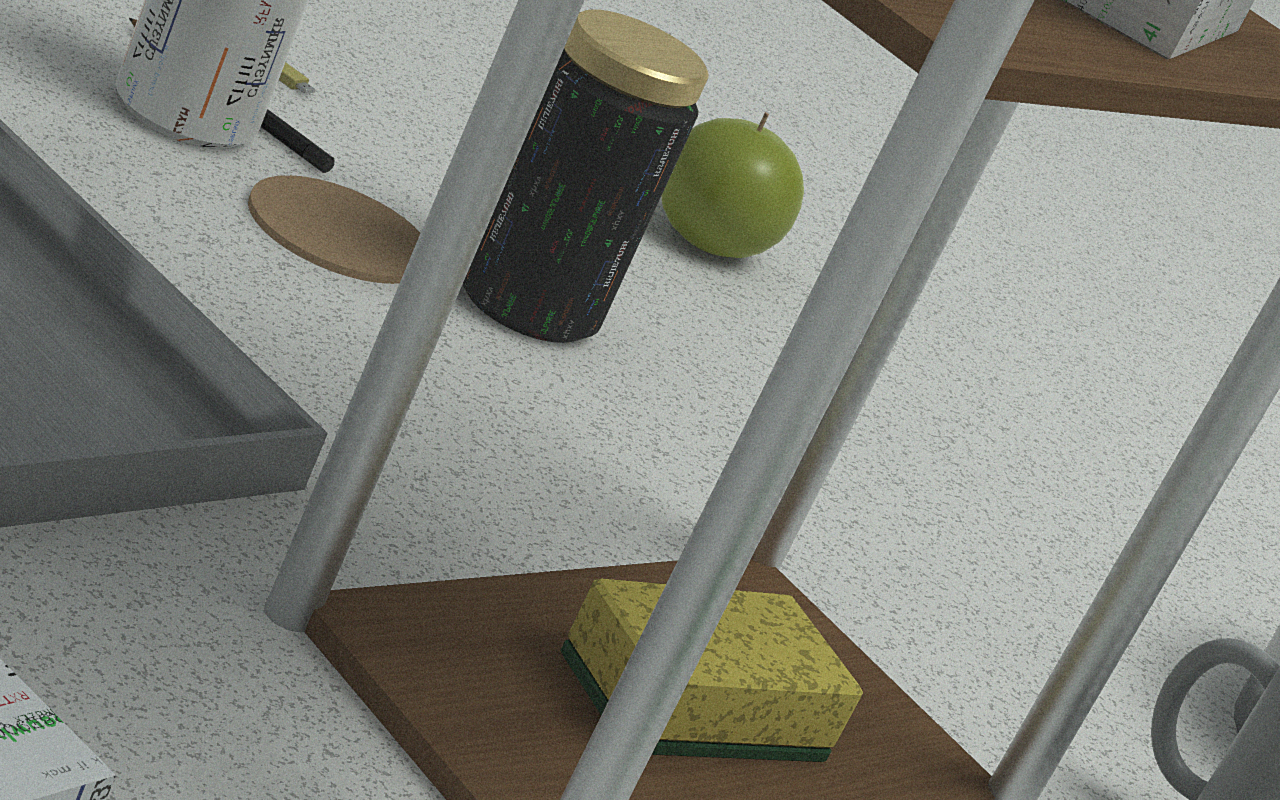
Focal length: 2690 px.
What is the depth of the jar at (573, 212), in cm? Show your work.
Real size: about 15.1 cm
Edges: (522, 333), (654, 27)
Size in pixels = sqrt((654 - 522)^2 + (333 - 27)^2) = 333 px
Distance = focal length * real size / size in pixels = 2690 * 15.1 / 333 = 122.0 cm
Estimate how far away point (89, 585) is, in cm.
91.5
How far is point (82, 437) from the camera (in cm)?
99.0
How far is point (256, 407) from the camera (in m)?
1.04
